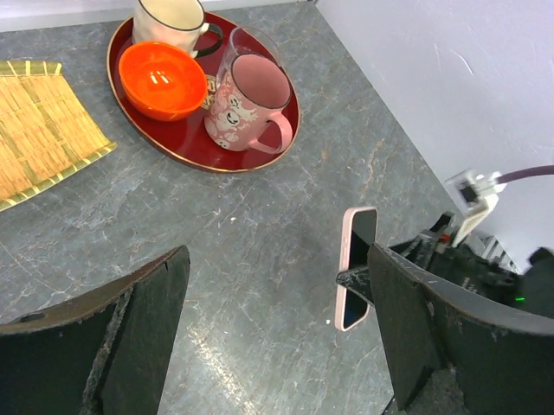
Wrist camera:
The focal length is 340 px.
1. Not the pixel distance, the real one: how far is the orange bowl seen at (164, 84) from the pink mug seen at (253, 95)?
[1] 9.5cm [2] 13.7cm
2
2. The pink mug: how wide?
[1] 6.0cm [2] 15.7cm [3] 9.7cm
3
